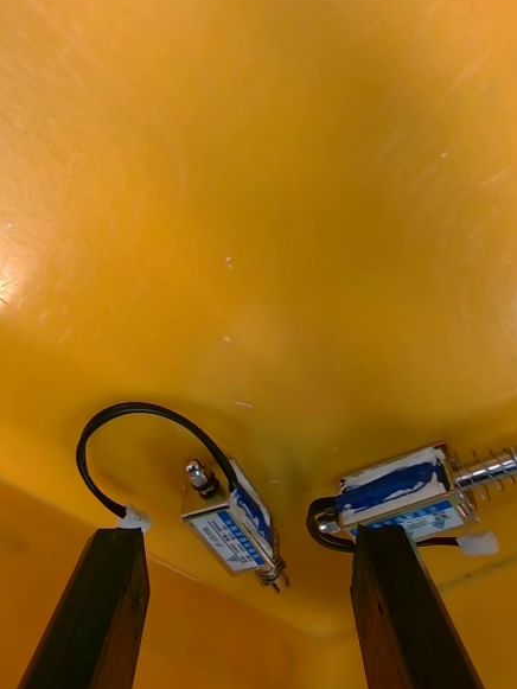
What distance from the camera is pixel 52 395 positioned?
0.113 meters

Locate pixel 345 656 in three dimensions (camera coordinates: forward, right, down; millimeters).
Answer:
(175, 32, 114)

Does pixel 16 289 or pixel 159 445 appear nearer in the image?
pixel 16 289

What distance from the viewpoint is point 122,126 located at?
0.076 metres

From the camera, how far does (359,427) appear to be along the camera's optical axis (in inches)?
4.57

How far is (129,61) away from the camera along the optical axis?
0.070 meters

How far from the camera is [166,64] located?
7.1cm

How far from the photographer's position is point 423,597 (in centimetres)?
8.5

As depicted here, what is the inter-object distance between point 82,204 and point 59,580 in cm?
10.7

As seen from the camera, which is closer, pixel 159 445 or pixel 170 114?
pixel 170 114

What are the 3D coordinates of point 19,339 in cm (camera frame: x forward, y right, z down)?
(10.3, -5.3, -0.1)

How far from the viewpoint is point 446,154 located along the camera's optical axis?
78 millimetres

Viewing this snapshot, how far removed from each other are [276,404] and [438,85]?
0.239 feet

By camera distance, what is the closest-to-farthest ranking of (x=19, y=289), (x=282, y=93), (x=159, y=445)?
(x=282, y=93) < (x=19, y=289) < (x=159, y=445)

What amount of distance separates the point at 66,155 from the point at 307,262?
4.8 centimetres

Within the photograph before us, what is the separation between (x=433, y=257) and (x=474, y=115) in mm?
26

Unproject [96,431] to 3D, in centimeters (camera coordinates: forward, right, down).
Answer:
(11.9, -4.1, 2.2)

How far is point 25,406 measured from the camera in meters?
0.115

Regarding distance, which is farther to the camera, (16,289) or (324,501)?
(324,501)

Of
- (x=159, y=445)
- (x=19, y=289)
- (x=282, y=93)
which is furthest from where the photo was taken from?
(x=159, y=445)

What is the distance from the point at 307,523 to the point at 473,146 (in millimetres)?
103

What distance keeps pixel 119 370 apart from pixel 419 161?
0.076 meters

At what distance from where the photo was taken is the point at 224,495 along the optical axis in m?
0.115
